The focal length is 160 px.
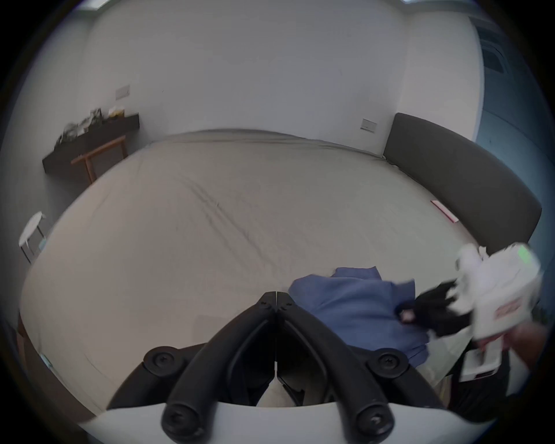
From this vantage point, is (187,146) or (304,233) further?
(187,146)

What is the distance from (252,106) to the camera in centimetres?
102.7

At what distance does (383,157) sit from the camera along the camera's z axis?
4.413 ft

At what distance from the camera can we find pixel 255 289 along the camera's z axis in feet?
0.753

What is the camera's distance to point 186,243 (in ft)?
0.898

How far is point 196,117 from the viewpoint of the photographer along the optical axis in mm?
1001

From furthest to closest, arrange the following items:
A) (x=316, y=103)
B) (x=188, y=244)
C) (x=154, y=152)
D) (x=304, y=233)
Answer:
(x=316, y=103) → (x=154, y=152) → (x=304, y=233) → (x=188, y=244)

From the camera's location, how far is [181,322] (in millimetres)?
170

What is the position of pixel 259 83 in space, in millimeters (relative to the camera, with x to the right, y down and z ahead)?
(-137, -1015, 912)

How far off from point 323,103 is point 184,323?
1.487 m

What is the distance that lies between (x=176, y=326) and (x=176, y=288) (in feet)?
0.200

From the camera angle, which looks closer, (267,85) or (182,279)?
(182,279)

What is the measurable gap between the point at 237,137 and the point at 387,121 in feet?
4.615

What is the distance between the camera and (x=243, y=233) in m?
0.316

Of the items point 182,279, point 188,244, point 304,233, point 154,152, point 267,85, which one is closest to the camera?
point 182,279

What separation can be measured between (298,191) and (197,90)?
3.838 feet

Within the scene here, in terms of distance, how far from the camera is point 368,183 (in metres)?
0.659

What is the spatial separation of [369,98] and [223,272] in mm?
1666

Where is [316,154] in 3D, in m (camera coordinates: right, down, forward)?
(0.218, -0.381, 0.855)

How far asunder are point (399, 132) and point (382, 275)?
152.6cm

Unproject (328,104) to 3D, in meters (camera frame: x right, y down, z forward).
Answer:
(0.405, -0.953, 1.065)

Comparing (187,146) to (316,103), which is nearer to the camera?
(187,146)

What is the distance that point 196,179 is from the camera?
46.6cm
